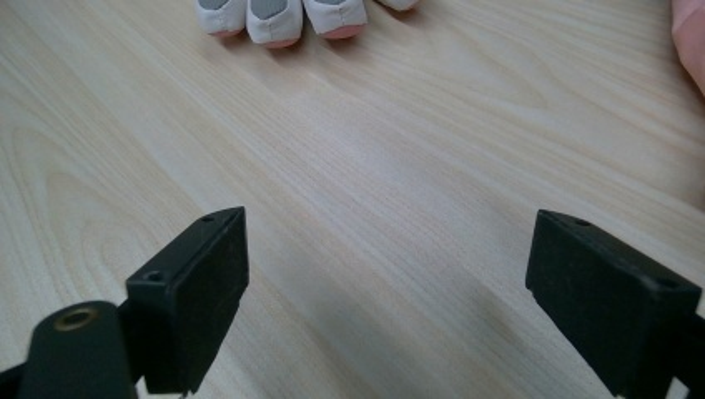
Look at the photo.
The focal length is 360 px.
What's the range from the camera to pixel x=311, y=153? Round it.
15 cm

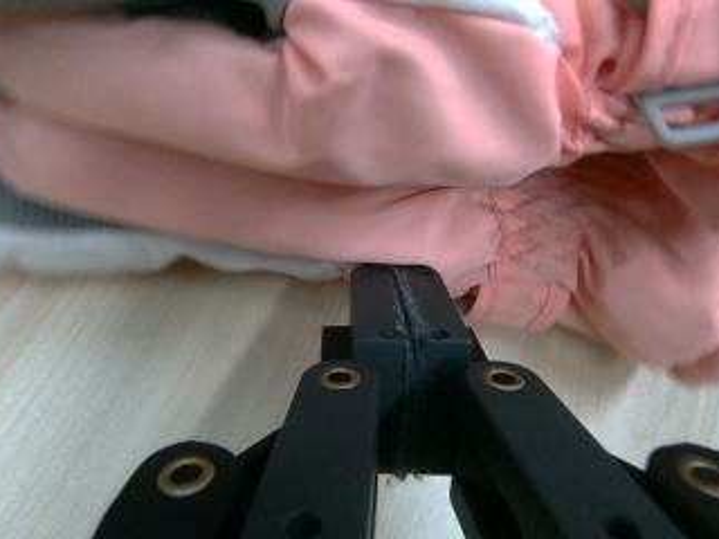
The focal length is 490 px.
What's the range from the camera to pixel x=574, y=129? Round it.
10 cm

